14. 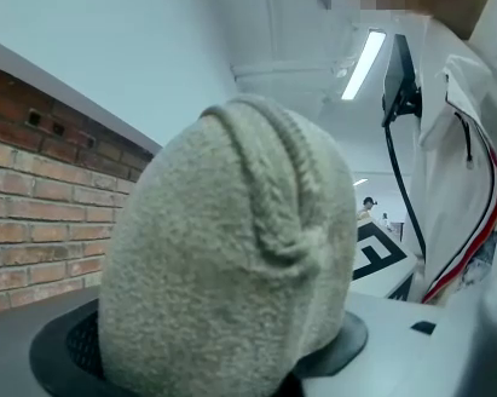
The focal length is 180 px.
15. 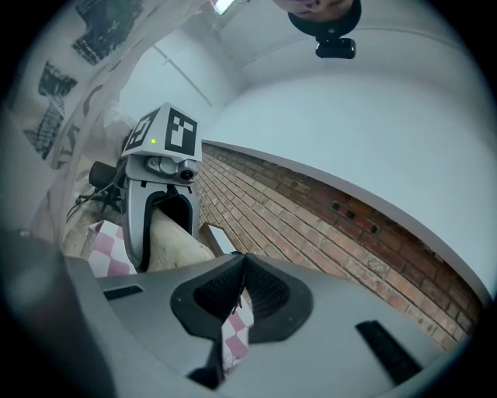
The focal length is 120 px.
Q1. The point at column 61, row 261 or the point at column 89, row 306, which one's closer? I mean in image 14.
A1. the point at column 89, row 306

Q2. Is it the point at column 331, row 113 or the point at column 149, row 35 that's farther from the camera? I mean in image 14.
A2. the point at column 331, row 113

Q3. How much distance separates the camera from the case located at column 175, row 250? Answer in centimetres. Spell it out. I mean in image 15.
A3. ten centimetres

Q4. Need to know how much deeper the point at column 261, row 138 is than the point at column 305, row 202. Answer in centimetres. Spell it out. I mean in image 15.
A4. twenty-two centimetres

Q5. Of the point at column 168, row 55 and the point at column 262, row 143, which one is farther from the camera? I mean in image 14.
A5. the point at column 168, row 55

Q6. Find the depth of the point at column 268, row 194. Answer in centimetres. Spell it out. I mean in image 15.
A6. seventy centimetres

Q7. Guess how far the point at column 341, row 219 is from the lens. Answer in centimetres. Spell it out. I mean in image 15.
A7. forty-two centimetres

